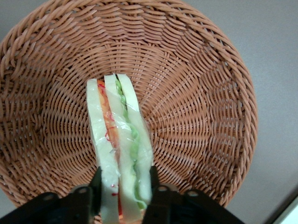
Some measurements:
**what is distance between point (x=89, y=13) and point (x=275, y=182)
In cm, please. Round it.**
My estimate is 33 cm.

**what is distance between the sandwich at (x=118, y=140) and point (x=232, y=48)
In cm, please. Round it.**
My estimate is 14 cm.

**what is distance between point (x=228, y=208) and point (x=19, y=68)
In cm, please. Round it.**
My estimate is 34 cm.

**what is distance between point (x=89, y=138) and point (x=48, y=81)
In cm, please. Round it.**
My estimate is 8 cm.

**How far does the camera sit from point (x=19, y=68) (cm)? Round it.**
I'd estimate 18 cm.

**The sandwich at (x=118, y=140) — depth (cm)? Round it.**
15 cm or so.

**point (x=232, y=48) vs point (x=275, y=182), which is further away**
It would be point (x=275, y=182).

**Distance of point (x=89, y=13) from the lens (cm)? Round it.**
About 17 cm from the camera.

